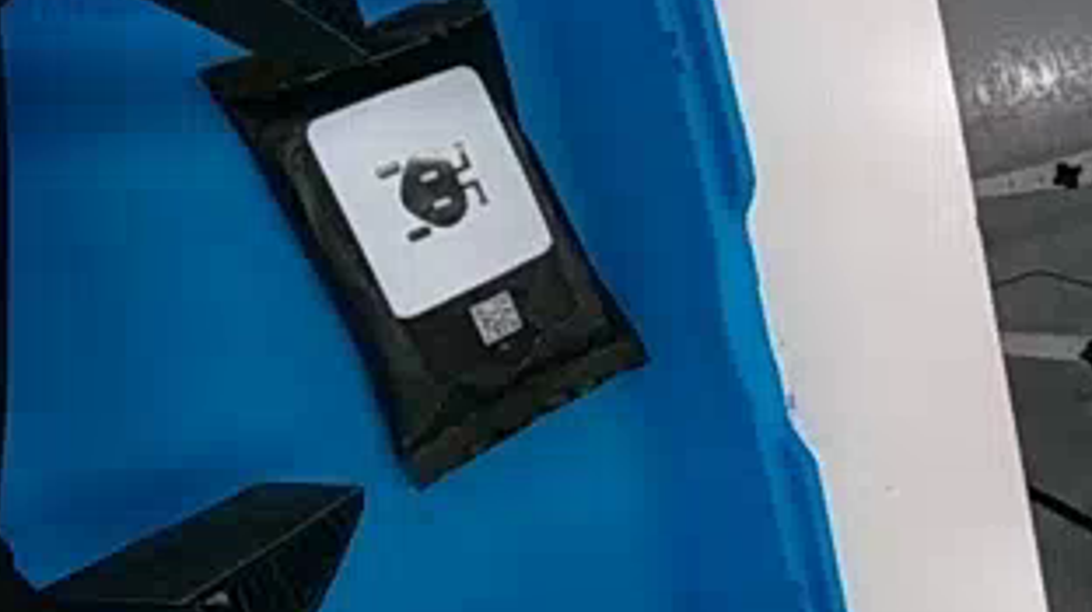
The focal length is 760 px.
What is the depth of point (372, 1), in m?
0.252
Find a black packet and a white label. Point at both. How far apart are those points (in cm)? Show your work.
Black packet: at (488, 351), depth ≈ 24.9 cm
White label: at (418, 159), depth ≈ 23.9 cm
Offset across the image ≈ 6.5 cm
Depth offset = 24.9 − 23.9 = 1.0 cm
Straight-line distance = √(offset across the image² + depth offset²) = √(6.5² + 1.0²) = 6.6 cm
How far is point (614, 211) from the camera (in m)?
0.276
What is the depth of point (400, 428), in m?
0.242
